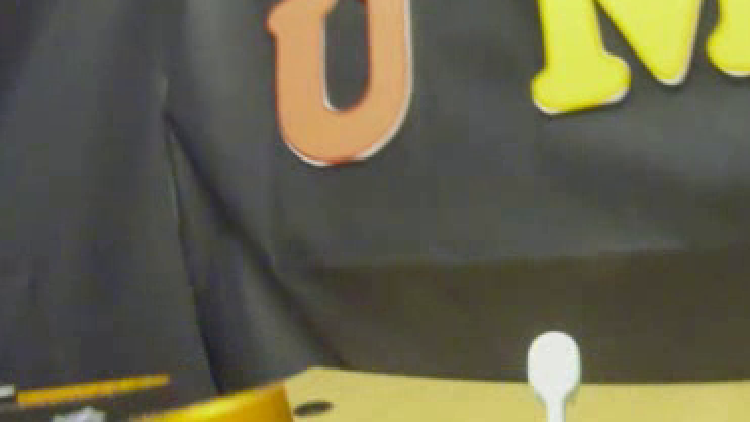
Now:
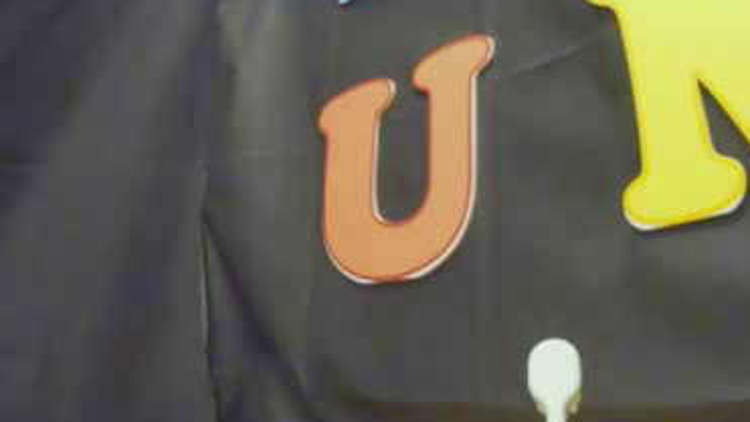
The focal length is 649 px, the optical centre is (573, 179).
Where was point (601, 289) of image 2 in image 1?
[515, 162]
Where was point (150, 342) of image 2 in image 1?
[128, 239]
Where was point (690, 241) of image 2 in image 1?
[586, 123]
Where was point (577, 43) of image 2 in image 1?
out of view
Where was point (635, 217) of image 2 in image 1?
[542, 103]
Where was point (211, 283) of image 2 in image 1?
[175, 180]
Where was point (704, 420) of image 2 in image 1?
[599, 265]
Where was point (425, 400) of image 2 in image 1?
[378, 262]
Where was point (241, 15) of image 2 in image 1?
out of view
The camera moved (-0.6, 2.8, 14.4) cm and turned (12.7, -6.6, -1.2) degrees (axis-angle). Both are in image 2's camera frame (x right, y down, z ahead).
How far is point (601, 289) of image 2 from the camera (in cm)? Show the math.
Same point in image 1: (515, 162)
Lens distortion: too large to triangulate
Depth by eye ≈ 54.9 cm
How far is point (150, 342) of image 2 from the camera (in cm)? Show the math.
Same point in image 1: (128, 239)
Lens distortion: too large to triangulate
Depth by eye ≈ 86.1 cm
